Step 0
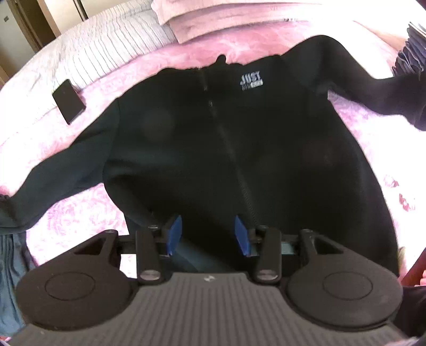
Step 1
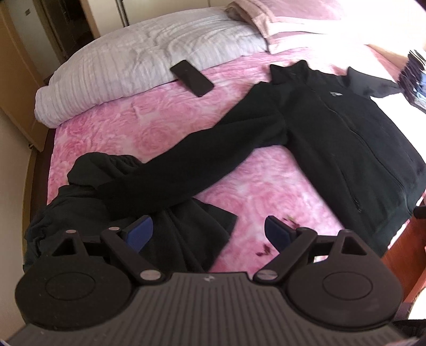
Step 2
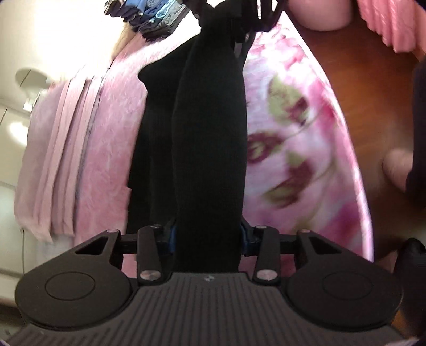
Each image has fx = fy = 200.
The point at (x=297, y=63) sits 19.5 cm from the camera.
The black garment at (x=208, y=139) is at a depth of 11.9 cm.
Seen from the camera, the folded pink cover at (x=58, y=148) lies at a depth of 61.0 cm.
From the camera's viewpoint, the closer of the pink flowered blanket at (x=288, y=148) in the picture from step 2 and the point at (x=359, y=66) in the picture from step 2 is the pink flowered blanket at (x=288, y=148) in the picture from step 2.
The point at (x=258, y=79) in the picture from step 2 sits 22.7 cm from the camera.
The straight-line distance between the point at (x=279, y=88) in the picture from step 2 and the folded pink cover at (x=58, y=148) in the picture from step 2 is 80.3 cm.
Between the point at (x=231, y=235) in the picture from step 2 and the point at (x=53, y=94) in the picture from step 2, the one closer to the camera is the point at (x=231, y=235) in the picture from step 2.
